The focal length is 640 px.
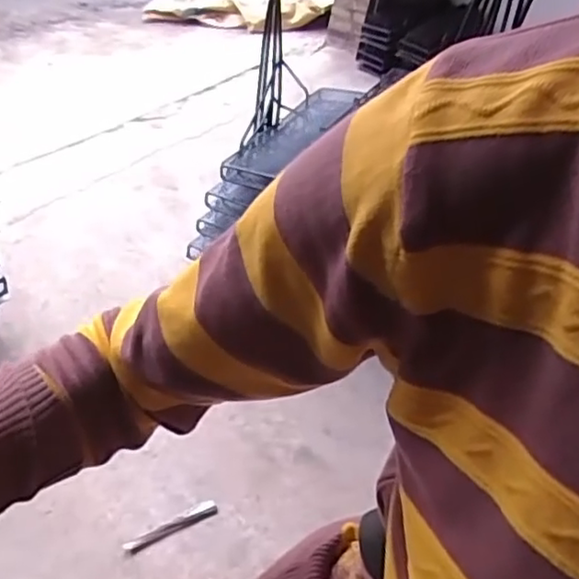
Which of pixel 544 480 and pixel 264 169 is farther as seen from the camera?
pixel 264 169

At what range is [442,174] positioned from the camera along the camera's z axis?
211 millimetres

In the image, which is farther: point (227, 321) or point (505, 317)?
point (227, 321)

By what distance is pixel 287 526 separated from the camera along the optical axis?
117.6 centimetres

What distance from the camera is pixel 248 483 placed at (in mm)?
1191

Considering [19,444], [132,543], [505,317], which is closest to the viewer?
[505,317]

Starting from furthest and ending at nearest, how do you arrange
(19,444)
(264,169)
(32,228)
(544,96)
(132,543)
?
(32,228) → (264,169) → (132,543) → (19,444) → (544,96)

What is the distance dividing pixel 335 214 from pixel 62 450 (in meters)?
0.226

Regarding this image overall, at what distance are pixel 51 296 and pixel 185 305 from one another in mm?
1299

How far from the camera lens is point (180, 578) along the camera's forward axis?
3.462ft

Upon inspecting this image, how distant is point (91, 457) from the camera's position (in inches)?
15.11

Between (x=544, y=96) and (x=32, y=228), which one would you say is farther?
(x=32, y=228)

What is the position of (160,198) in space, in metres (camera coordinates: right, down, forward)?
(-0.401, -0.284, 1.929)

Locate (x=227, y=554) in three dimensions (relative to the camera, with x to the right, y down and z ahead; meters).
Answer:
(-0.108, 0.444, 1.113)

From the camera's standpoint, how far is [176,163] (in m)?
2.085

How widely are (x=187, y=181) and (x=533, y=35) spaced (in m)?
1.845

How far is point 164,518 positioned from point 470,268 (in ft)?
3.377

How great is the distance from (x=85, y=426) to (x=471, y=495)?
0.220 metres

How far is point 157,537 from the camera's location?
3.616ft

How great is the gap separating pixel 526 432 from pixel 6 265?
5.152 ft

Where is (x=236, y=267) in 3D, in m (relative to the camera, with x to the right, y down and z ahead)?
(-0.025, -0.010, 0.299)

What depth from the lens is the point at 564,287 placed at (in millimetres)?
205

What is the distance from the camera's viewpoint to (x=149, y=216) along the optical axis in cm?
184.9
